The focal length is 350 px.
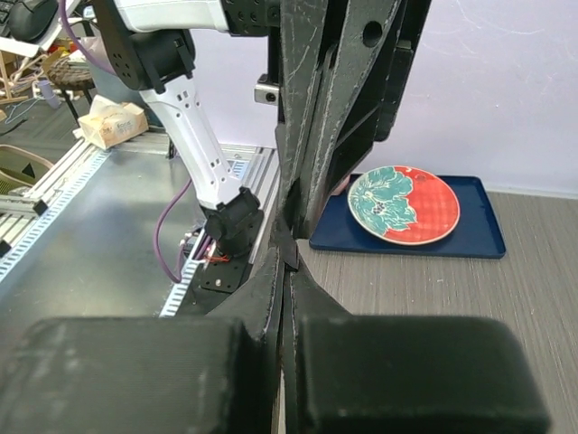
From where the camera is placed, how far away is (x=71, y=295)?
0.636 meters

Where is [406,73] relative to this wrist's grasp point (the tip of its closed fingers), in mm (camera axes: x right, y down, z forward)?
(58, -85, 16)

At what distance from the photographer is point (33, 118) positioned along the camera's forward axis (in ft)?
8.608

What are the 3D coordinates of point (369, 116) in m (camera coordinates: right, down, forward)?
(0.040, -0.050, 0.177)

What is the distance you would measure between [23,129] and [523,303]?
311.5 cm

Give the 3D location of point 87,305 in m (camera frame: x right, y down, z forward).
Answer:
(-0.359, 0.156, 0.619)

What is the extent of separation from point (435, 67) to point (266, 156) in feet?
1.357

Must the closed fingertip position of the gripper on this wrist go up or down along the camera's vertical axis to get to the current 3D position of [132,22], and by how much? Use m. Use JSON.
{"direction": "up", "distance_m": 0.224}

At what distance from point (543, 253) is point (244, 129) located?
67.7 cm

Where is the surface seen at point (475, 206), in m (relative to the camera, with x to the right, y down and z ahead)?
(0.380, -0.020, 0.721)

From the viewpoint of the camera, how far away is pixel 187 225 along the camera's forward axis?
738 mm

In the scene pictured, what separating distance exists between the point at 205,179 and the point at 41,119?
2782 millimetres

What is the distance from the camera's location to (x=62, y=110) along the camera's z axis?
105.14 inches

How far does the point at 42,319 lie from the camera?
0.605 m

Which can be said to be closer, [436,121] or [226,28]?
[226,28]

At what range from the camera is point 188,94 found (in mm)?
468

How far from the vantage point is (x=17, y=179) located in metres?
1.444

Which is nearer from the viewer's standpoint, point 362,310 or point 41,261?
point 362,310

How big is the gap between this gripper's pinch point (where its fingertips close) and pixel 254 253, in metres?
0.535

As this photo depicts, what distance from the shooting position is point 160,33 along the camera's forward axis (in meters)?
0.410

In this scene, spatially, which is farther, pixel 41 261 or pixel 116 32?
pixel 41 261

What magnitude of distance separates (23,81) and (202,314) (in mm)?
3299

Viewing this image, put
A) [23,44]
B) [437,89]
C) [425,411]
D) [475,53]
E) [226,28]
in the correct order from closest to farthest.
[425,411] → [226,28] → [23,44] → [475,53] → [437,89]

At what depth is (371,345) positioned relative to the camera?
0.032 meters

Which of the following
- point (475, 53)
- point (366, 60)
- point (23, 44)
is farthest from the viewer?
point (475, 53)

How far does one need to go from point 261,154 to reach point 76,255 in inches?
18.09

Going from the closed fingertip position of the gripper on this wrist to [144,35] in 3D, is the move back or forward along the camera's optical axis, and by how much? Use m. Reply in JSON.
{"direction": "forward", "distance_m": 0.247}
